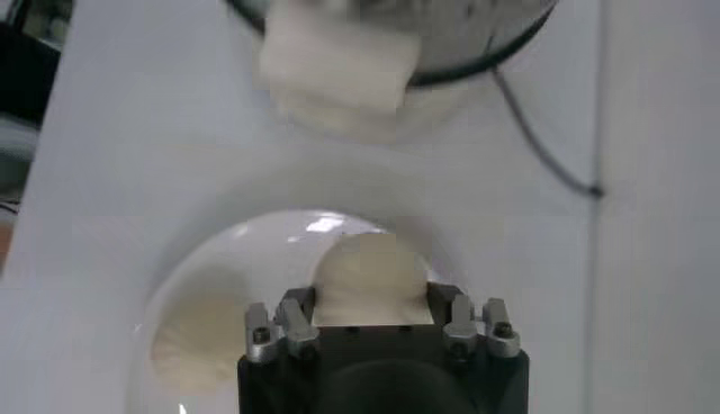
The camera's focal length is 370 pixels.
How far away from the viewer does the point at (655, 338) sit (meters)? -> Approximately 0.427 meters
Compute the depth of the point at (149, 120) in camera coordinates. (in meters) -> Approximately 0.376 meters
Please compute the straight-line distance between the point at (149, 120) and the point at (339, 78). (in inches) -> Approximately 10.6 inches
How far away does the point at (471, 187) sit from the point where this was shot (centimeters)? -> Approximately 41.8 centimeters
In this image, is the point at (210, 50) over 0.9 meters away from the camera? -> No
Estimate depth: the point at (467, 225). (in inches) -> Approximately 16.2 inches
